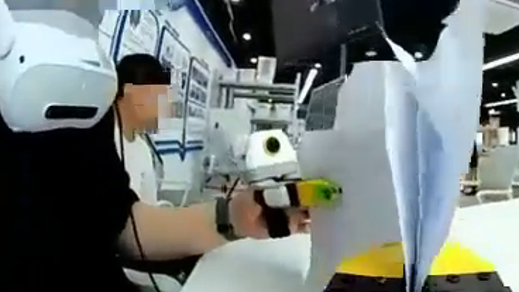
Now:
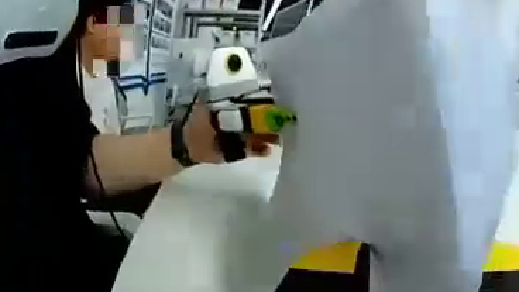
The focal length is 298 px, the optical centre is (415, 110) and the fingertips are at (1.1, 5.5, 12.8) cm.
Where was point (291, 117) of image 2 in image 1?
[337, 189]
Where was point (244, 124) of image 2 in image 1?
[291, 199]
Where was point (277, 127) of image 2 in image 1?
[324, 200]
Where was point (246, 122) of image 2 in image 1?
[293, 197]
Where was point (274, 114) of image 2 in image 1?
[322, 188]
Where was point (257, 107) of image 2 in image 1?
[304, 183]
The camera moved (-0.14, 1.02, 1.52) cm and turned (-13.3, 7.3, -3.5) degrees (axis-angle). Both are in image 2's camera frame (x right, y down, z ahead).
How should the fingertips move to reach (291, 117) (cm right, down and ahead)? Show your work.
In image 1: (337, 189)
Lens distortion: small
Corrected for the turn = (337, 189) rotated by (13.3, -7.3, 3.5) degrees = (295, 114)
Parallax in x = 295 - 291 = 4 px, too small to triangulate
Depth: about 26.9 cm
Right of the camera: about -11.9 cm
Down from the camera: about 0.7 cm
From the fingertips = (right, down, depth) - fingertips = (-11.9, 0.7, 26.9) - (1.1, 5.5, 12.8) = (-13.0, -4.8, 14.1) cm
Is that point where the fingertips would close? no
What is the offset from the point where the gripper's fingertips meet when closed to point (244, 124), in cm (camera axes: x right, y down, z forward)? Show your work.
In image 1: (291, 199)
Lens distortion: too large to triangulate
Depth: about 27.8 cm
Right of the camera: about -18.0 cm
Down from the camera: about 1.5 cm
From the fingertips = (right, down, depth) - fingertips = (-18.0, 1.5, 27.8) - (1.1, 5.5, 12.8) = (-19.1, -4.0, 15.0) cm
Is that point where the fingertips would close? no
